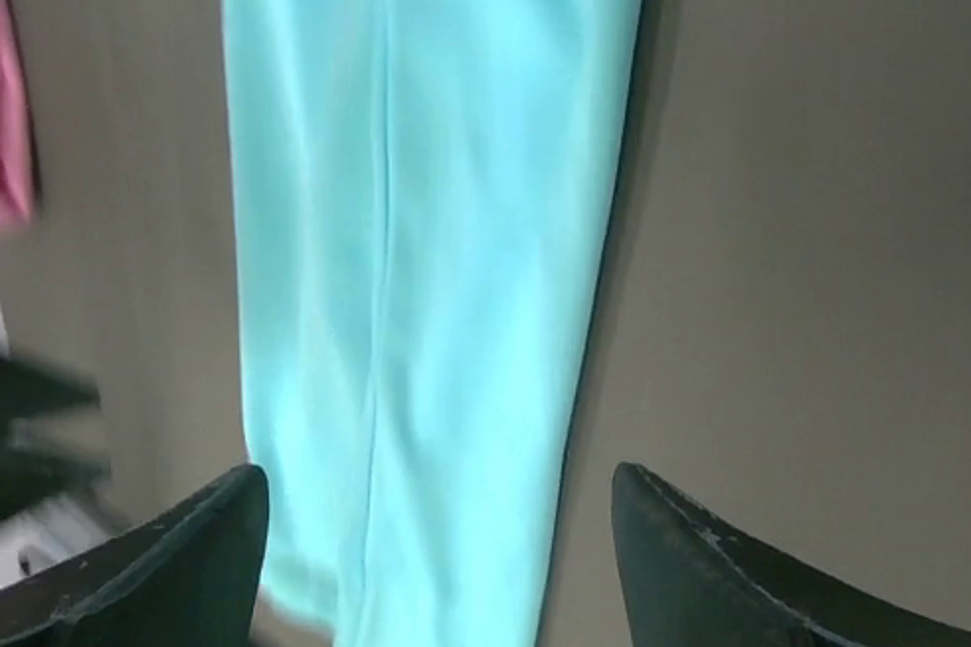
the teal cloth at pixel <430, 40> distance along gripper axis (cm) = 16.1
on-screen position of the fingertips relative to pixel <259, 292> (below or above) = below
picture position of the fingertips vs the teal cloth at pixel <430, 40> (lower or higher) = lower
